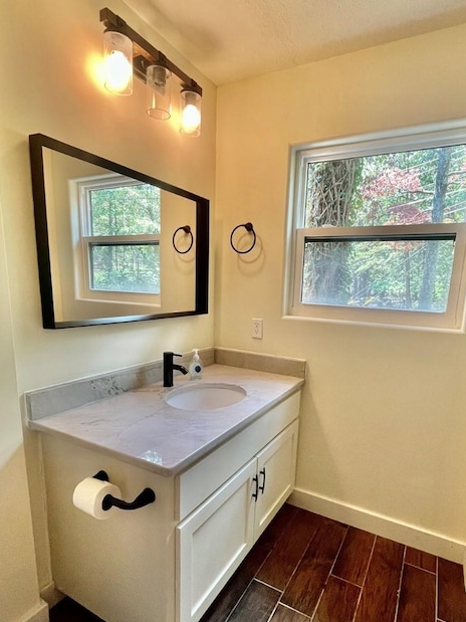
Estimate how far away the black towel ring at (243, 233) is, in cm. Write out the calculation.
Edges: (242, 223), (242, 256)
Physical span ≈ 18.3 cm
Apparent span = 256 - 223 = 33 px
Focal length ≈ 340 px
Depth = focal length * physical span / apparent span = 340 * 18.3 / 33 = 188.5 cm
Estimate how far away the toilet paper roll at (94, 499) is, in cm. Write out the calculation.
Edges: (73, 491), (111, 512)
Physical span ≈ 12.6 cm
Apparent span = sqrt((111 - 73)^2 + (512 - 491)^2) = 43 px
Depth = focal length * physical span / apparent span = 340 * 12.6 / 43 = 99.6 cm
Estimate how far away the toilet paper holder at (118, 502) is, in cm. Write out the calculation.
Edges: (94, 477), (155, 500)
Physical span ≈ 19.1 cm
Apparent span = sqrt((155 - 94)^2 + (500 - 477)^2) = 65 px
Depth = focal length * physical span / apparent span = 340 * 19.1 / 65 = 99.9 cm
